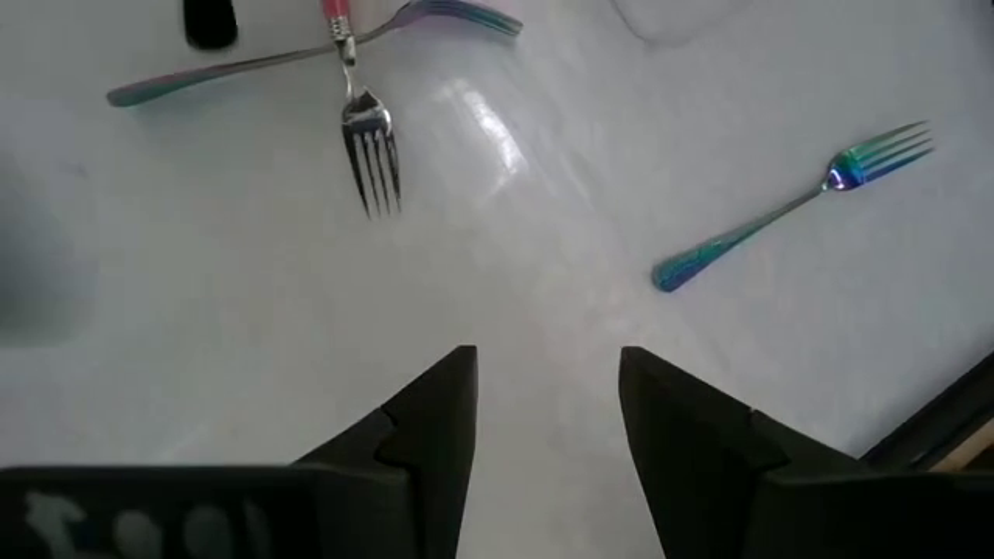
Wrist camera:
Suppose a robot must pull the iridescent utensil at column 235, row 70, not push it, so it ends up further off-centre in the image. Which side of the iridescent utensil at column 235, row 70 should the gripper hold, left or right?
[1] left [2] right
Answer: [1] left
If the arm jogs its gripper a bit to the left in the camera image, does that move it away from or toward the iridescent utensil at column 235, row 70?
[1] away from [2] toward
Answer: [2] toward
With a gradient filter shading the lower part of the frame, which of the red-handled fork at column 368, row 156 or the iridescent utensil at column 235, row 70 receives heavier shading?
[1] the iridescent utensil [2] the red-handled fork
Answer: [2] the red-handled fork
